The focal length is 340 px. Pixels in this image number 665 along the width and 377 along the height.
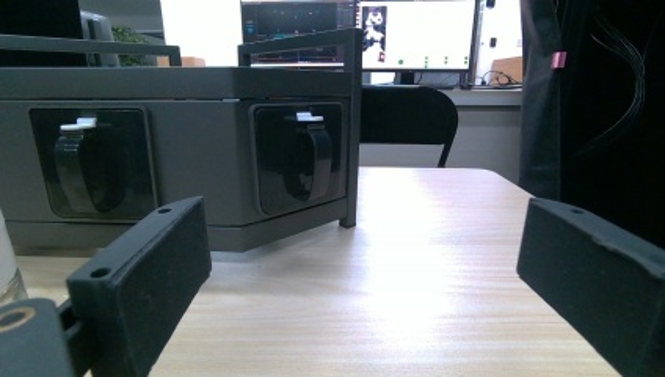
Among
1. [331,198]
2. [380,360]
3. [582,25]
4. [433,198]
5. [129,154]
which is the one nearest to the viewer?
[380,360]

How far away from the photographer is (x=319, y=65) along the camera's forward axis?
6.125 feet

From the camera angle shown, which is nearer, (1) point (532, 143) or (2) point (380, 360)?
(2) point (380, 360)

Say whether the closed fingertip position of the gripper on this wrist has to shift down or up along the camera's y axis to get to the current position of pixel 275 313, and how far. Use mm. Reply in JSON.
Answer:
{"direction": "down", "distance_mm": 50}

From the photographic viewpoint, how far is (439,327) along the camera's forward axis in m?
0.145

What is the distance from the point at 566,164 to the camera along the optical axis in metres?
1.228

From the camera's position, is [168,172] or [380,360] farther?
[168,172]

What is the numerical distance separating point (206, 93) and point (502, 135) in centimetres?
153.2

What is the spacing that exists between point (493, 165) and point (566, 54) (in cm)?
50.5

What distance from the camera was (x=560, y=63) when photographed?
1.161 m

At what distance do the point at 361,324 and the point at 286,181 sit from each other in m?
0.086

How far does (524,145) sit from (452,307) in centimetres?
130.5

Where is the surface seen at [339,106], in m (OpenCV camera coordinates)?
(0.005, -0.050, 0.206)

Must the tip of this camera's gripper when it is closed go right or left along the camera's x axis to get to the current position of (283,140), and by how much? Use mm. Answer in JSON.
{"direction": "left", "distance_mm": 35}

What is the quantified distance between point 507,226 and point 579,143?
1.241m

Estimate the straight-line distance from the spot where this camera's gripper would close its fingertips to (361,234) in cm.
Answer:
12.8

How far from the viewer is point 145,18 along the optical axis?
352.6cm

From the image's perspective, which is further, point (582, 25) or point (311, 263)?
point (582, 25)

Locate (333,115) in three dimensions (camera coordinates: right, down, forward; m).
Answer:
(0.001, -0.043, 0.204)

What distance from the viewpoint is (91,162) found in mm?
162

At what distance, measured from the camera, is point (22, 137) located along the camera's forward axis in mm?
176

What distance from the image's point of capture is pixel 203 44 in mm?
3153

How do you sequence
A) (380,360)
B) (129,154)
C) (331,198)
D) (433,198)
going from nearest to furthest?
(380,360), (129,154), (331,198), (433,198)

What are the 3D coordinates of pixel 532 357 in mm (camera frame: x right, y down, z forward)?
(77, 65, 130)

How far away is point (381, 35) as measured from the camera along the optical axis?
177.0 cm

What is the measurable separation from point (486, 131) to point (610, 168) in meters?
0.456

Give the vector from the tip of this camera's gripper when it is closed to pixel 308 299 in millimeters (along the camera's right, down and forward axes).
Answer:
(-20, 47, 52)
